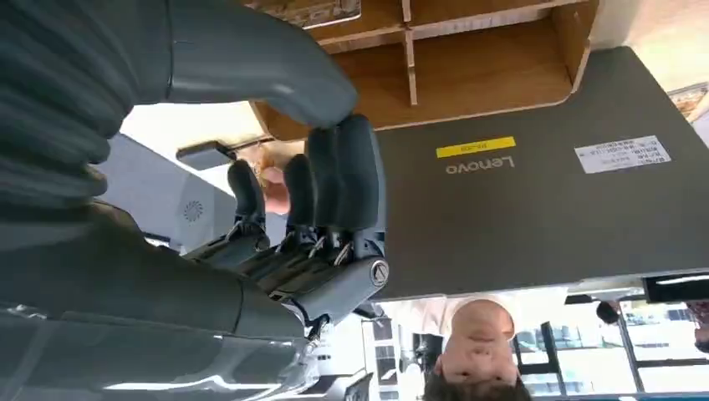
Please report the distance between the lens and the box near (x=494, y=74). (Unit: centimeters) Answer in a sentence.
Answer:
The box near (x=494, y=74) sits 23.4cm from the camera.
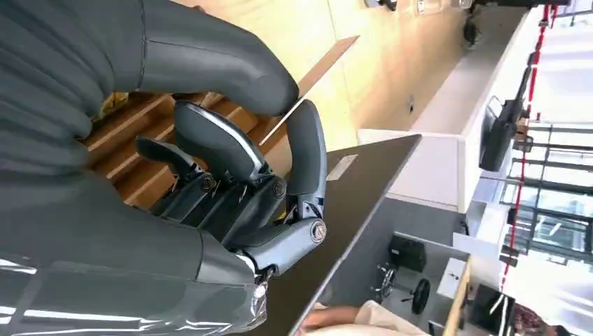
Please report the distance between the lens and the surface at (x=364, y=268). (Unit: centimeters) Answer in a sentence.
Answer:
The surface at (x=364, y=268) sits 268.7cm from the camera.
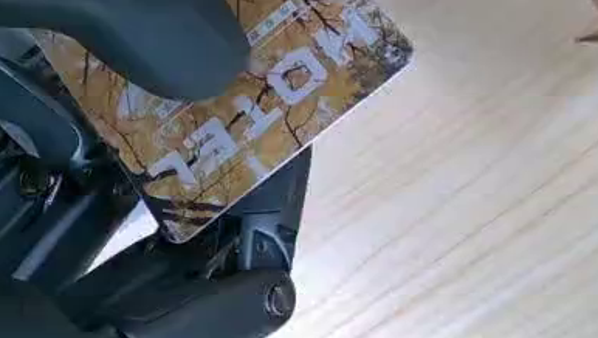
Please report the distance between the lens and the surface at (x=538, y=258). (Unit: centimeters) Answer in a sentence.
Answer:
The surface at (x=538, y=258) sits 21.6cm from the camera.
